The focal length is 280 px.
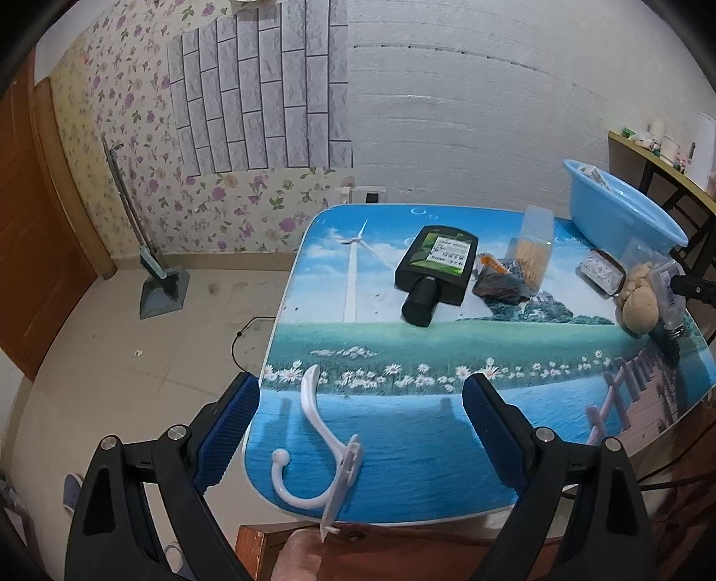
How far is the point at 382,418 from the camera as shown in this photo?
152 mm

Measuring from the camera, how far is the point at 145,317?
967mm

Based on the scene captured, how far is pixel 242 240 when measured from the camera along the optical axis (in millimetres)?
1055

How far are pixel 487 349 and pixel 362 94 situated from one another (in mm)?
769

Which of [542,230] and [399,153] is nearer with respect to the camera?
[542,230]

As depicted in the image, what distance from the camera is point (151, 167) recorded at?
80.5 cm

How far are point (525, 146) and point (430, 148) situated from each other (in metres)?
0.314

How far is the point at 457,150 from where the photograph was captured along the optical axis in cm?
71.1

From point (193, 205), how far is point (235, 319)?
1.700 feet

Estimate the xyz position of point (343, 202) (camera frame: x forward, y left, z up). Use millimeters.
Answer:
(859, 51, 315)

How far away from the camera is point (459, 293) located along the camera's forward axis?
0.677 ft

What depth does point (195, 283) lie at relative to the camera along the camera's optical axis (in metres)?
1.115

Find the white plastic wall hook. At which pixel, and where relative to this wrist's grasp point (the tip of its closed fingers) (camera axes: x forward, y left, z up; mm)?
[345, 471], offset (-10, 7, -54)

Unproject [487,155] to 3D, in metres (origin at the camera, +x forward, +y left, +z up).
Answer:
(0.702, -0.400, 0.445)

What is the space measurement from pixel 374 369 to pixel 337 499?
0.089 meters

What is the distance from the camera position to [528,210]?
22.9 cm

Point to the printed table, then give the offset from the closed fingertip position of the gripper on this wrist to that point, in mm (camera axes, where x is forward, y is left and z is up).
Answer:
(402, 429), offset (16, -26, -42)
